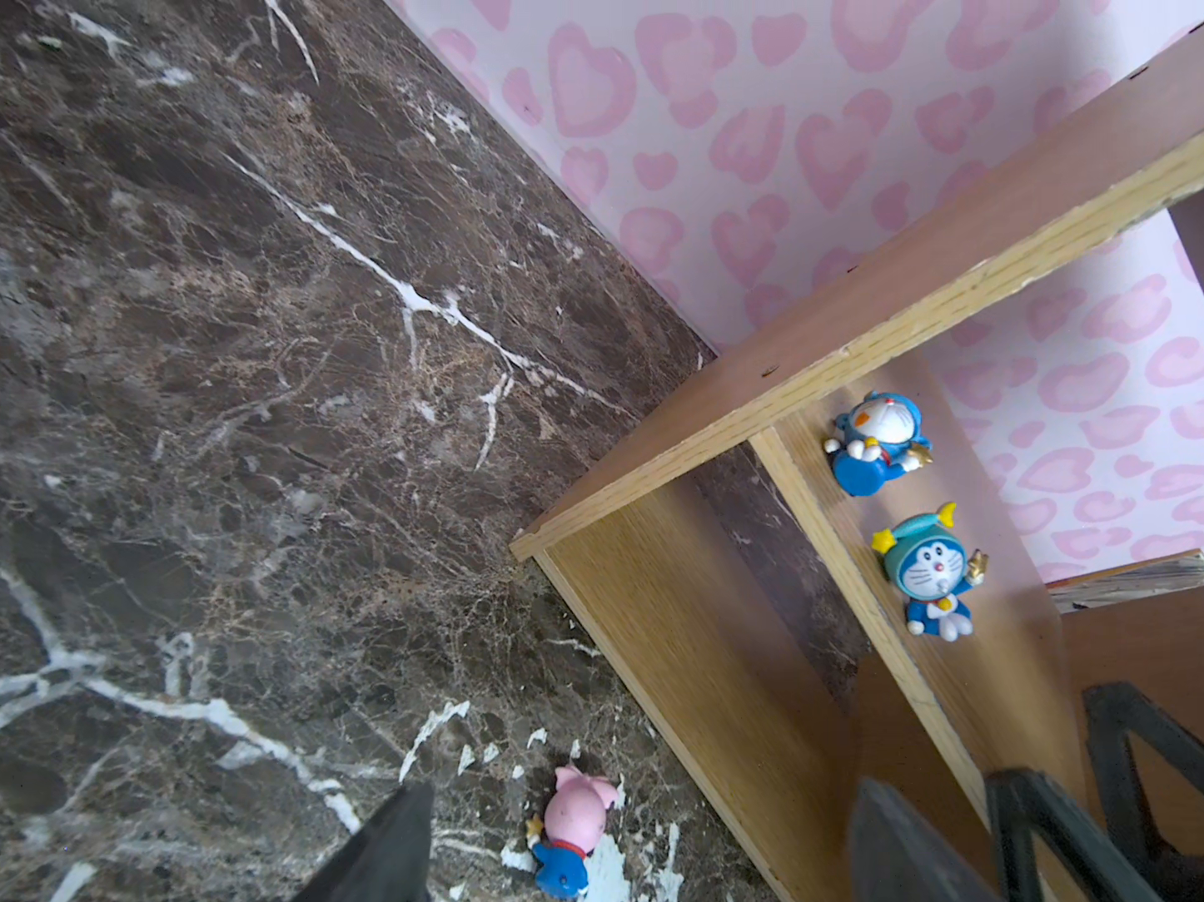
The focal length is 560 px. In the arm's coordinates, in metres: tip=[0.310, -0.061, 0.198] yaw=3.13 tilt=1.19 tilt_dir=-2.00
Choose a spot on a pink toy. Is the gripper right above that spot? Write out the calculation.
Pink toy: pixel (574, 831)
Spot straight below the gripper: (283, 838)
Offset right in the image ≈ 0.115 m
Offset up in the image ≈ 0.004 m
Image right, in the arm's axes = (cos(yaw), sin(yaw)) = (cos(3.13), sin(3.13)) = (-1.000, 0.012)
Image up, in the arm's axes = (-sin(yaw), cos(yaw)) = (-0.012, -1.000)
Move = offset right × image right + offset up × image up = 0.115 × (-1.000, 0.012) + 0.004 × (-0.012, -1.000) = (-0.115, -0.003) m
Target = tip + move = (0.310, -0.061) + (-0.115, -0.003) = (0.195, -0.064) m
Length of the move = √((-0.115)² + (-0.003)²) = 0.115 m
Lined up (within 0.02 m)? 0.115 ≥ 0.02, so no
